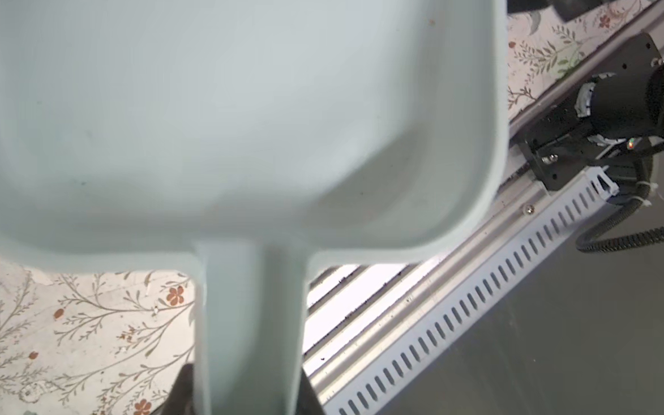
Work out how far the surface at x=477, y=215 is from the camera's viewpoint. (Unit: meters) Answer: From the viewpoint of this photo, the surface at x=477, y=215 is 0.092 meters away.
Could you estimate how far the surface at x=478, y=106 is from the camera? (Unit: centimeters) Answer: The surface at x=478, y=106 appears at a camera distance of 10.0 centimeters.
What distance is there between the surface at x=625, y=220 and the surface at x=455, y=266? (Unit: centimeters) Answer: The real-world distance between the surface at x=625, y=220 and the surface at x=455, y=266 is approximately 21.9 centimeters.
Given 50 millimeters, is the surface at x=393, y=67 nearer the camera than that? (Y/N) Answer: N
